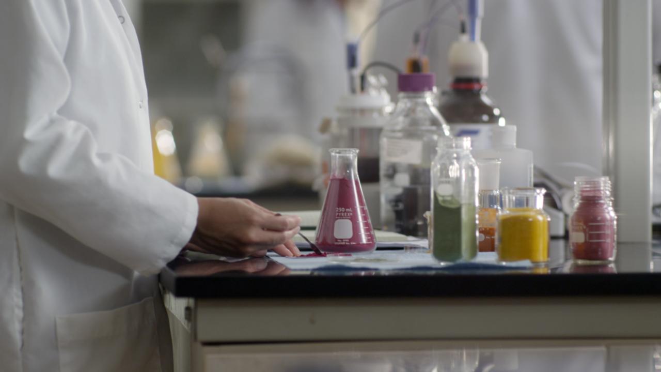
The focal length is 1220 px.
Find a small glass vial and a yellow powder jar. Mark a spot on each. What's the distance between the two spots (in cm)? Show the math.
Small glass vial: pixel (453, 202), depth ≈ 143.0 cm
Yellow powder jar: pixel (523, 226), depth ≈ 142.5 cm
Difference across the image ≈ 8.6 cm
Depth difference = 143.0 - 142.5 = 0.5 cm
Total distance = √(difference across the image² + depth difference²) = √(8.6² + 0.5²) = 8.6 cm
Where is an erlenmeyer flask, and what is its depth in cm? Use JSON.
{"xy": [345, 207], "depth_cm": 160.0}
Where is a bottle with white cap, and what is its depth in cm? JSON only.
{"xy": [470, 93], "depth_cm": 199.6}
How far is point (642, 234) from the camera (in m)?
1.802
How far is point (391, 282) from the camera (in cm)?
133.1
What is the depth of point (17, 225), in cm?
150.9
